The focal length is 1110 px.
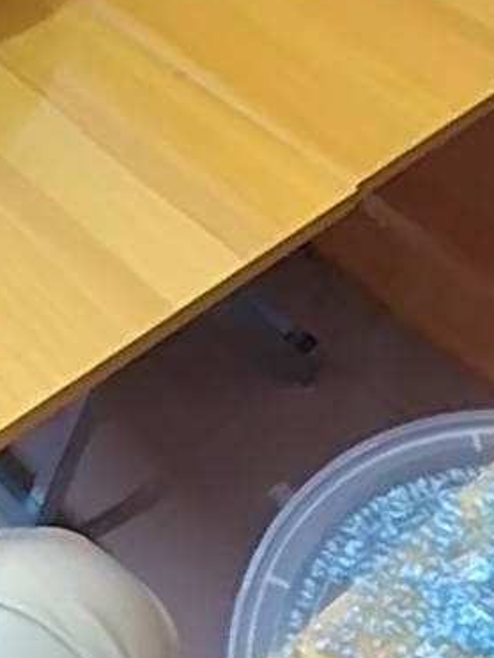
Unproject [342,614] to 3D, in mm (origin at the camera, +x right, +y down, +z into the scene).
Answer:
(37, 113, 449)

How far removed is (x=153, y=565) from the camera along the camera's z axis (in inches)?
40.80

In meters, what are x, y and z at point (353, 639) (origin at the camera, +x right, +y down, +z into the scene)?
(0.040, 0.120, 0.442)

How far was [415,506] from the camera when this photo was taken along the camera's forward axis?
47.6 centimetres

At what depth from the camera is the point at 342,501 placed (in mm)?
476

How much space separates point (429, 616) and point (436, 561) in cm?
2.4

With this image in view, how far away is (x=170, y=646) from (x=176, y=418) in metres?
0.625

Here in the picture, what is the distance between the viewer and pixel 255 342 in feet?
3.641

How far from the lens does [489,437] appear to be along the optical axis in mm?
498

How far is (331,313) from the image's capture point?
1102mm

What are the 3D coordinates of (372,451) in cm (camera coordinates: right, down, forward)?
(5.3, 5.2, 48.2)

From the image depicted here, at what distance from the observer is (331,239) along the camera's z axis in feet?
3.462

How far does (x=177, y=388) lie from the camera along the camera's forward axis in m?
1.122

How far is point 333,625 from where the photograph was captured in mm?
446
